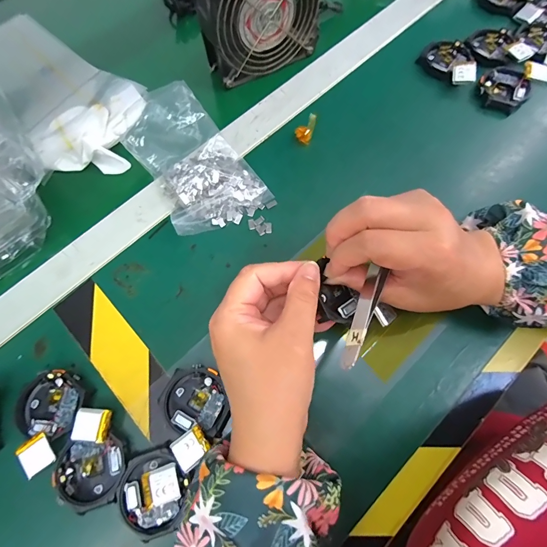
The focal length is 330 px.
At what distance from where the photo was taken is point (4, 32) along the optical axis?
0.408 m

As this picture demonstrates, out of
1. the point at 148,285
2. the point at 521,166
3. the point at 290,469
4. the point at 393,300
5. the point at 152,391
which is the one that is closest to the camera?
the point at 290,469

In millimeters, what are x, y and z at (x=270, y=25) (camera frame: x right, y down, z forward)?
(-3, -254, 333)

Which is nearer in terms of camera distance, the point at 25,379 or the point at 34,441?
the point at 34,441

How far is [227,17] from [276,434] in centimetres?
36.3

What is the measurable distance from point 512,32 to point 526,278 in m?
0.354

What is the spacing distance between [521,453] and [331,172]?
256mm

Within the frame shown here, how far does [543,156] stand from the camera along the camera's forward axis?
0.319 meters

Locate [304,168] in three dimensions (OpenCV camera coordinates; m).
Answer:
(0.031, -0.105, 0.323)

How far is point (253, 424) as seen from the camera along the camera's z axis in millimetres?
171

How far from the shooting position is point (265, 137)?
33.7 centimetres

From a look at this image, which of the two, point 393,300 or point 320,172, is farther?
point 320,172

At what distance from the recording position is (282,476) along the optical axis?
16.1 centimetres

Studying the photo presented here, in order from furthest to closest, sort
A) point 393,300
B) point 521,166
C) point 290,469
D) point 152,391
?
point 521,166 > point 152,391 > point 393,300 > point 290,469

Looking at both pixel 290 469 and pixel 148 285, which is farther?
pixel 148 285

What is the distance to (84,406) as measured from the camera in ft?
0.786

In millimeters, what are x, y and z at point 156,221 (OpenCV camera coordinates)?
(-110, -49, 307)

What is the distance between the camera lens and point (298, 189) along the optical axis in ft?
1.032

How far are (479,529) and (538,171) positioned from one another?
31.5 centimetres

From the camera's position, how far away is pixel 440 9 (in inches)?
16.33

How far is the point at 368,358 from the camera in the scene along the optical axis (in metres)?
0.325

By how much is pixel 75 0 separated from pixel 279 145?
38.5 centimetres

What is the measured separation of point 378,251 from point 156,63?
0.447 metres
